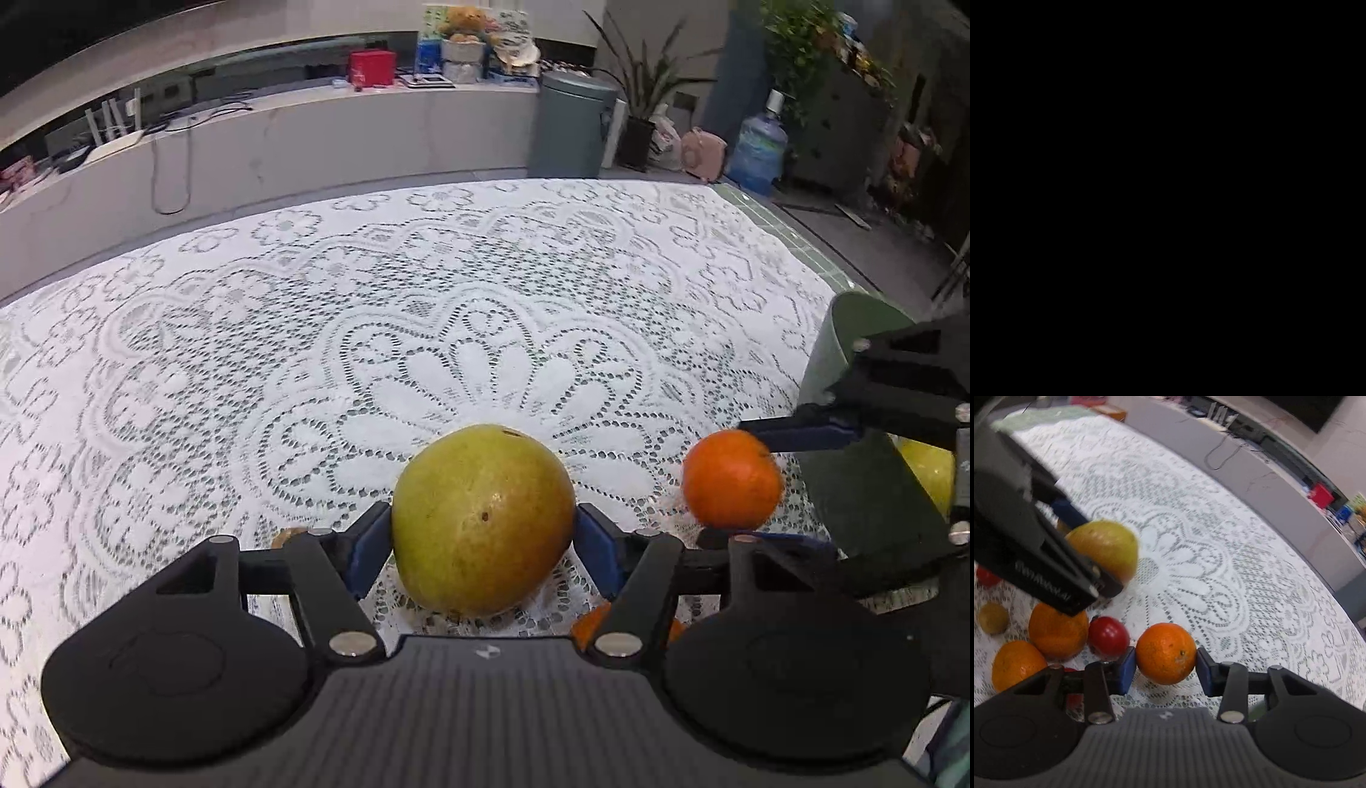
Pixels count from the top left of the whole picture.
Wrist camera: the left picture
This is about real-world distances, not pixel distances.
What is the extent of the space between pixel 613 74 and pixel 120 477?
2.060 metres

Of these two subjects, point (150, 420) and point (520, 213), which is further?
point (520, 213)

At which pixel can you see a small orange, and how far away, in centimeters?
(731, 479), 15.0 centimeters

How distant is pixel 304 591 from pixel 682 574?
8.2cm

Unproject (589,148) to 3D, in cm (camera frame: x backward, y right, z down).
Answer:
(-126.5, 33.3, -82.5)

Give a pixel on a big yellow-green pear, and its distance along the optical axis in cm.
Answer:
(483, 516), 12.7 cm

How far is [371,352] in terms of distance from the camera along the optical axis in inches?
9.67

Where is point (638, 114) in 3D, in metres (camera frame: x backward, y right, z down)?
(-1.540, 0.641, -1.219)

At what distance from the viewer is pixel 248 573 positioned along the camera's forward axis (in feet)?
0.279

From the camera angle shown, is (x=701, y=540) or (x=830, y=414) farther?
(x=701, y=540)

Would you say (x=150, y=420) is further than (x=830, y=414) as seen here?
Yes

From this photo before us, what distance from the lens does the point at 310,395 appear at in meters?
0.221

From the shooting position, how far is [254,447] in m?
0.197

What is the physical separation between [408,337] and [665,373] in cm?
15.4

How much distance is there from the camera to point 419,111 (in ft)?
3.921

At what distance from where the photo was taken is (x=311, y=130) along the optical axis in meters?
1.100

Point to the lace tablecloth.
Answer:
(304, 340)

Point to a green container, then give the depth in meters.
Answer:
(824, 370), 0.179 meters

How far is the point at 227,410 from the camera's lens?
20.9 cm

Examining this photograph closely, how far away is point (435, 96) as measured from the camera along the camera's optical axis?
1.173 m

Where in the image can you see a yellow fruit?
(928,467)

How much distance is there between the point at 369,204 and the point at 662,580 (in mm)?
378
